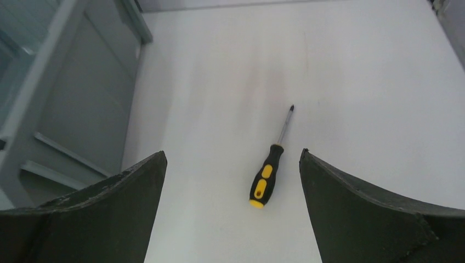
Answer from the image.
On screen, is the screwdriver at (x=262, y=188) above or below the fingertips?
below
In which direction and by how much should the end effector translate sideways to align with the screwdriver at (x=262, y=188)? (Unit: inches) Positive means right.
1.3
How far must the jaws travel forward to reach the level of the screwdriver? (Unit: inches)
1.5
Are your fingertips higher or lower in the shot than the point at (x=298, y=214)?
higher
